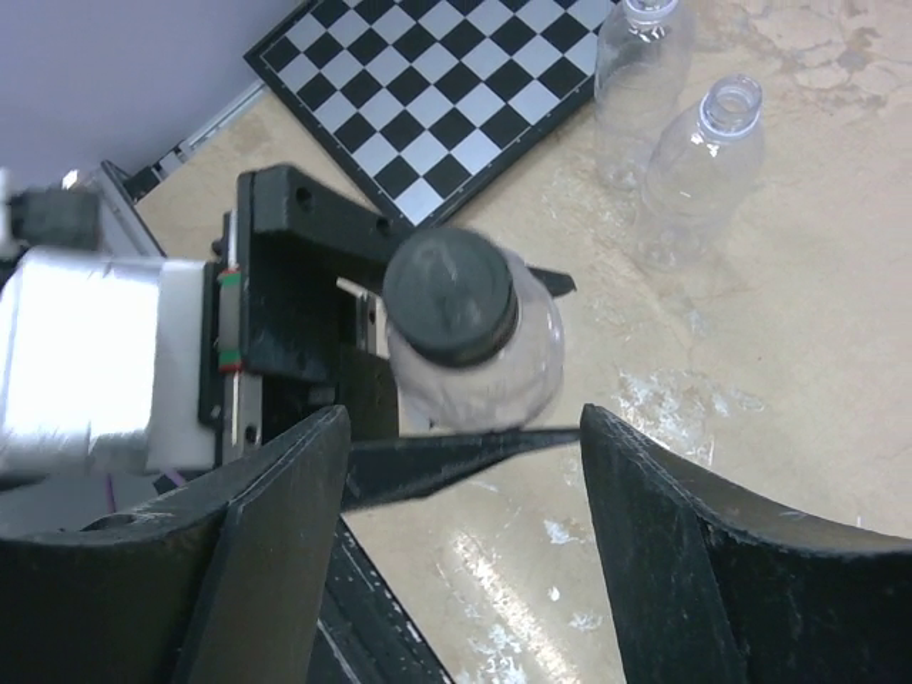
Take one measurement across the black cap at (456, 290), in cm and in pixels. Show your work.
Physical size ~ 2.9 cm
Edges: (407, 341), (498, 249)
Size in pixels = sqrt((498 - 407)**2 + (341 - 249)**2) = 129 px
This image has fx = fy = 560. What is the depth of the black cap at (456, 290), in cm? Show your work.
Distance = focal length * physical size / size in pixels = 560 * 2.9 / 129 = 12.6 cm
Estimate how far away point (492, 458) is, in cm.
19.3
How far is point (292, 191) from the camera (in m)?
0.162
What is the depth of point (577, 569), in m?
0.447
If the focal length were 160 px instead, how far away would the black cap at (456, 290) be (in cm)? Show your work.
Distance = focal length * physical size / size in pixels = 160 * 2.9 / 129 = 3.6 cm
